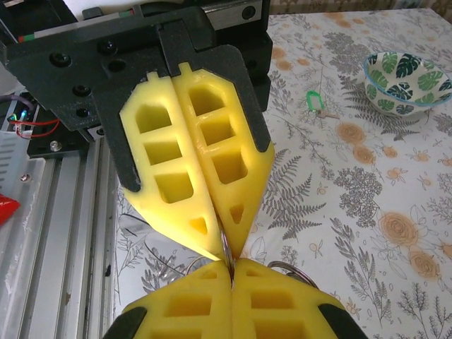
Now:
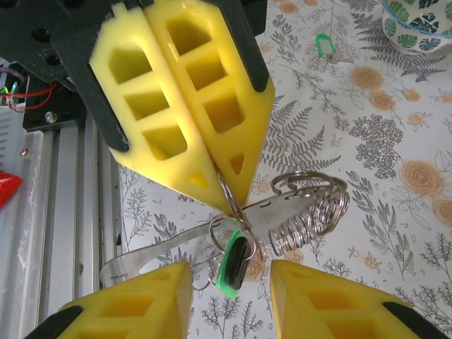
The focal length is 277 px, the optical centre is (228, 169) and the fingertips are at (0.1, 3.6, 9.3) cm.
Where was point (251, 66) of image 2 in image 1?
[255, 130]
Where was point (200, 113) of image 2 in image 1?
[208, 165]
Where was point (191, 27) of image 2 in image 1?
[209, 95]
